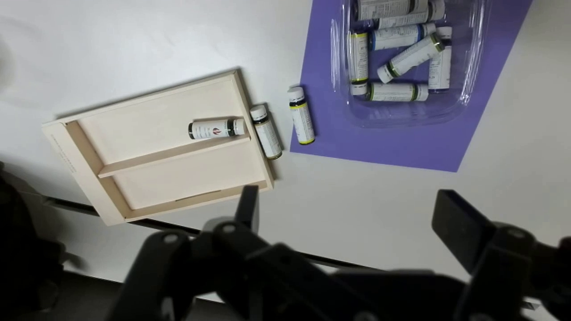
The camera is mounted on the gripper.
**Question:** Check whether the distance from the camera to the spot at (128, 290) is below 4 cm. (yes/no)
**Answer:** no

